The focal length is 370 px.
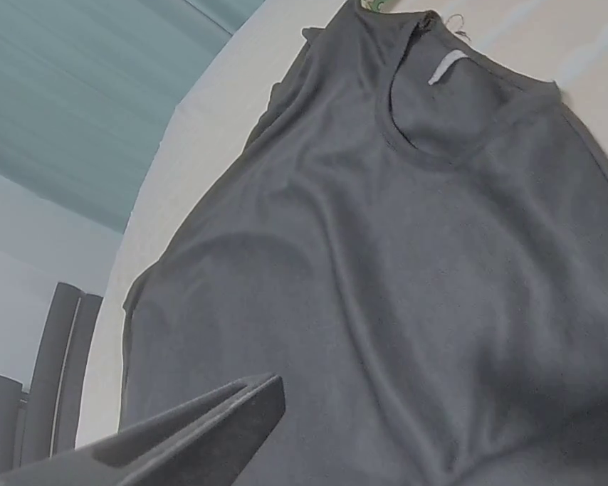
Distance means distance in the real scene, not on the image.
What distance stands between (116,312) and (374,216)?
74.9 centimetres

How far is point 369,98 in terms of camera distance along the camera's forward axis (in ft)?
0.913

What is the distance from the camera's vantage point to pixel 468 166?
171 mm

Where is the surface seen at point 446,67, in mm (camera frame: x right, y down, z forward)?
(90, -119, 217)

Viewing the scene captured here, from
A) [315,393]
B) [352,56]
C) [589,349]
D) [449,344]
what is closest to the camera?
[589,349]

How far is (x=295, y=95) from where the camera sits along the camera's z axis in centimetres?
37.8

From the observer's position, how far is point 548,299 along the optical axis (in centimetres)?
11.8

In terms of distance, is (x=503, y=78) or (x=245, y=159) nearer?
(x=503, y=78)

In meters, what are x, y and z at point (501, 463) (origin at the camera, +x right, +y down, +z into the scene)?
(0.064, 0.083, 0.112)

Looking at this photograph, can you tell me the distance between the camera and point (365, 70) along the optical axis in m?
0.291

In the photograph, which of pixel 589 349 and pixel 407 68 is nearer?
pixel 589 349

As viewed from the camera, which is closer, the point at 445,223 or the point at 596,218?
the point at 596,218

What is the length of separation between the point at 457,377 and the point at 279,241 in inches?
7.43

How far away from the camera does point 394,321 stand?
180mm

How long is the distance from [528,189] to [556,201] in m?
0.014

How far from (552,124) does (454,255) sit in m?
0.078

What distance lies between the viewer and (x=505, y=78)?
0.176 meters

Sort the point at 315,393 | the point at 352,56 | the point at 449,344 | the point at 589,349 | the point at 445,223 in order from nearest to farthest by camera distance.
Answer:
1. the point at 589,349
2. the point at 449,344
3. the point at 445,223
4. the point at 315,393
5. the point at 352,56

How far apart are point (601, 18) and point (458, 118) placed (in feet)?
0.346

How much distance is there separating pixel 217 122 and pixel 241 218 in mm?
414

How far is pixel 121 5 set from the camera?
4.935 feet

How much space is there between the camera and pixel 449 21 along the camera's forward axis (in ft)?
0.811

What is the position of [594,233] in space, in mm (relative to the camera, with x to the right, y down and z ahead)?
(106, -1, 108)
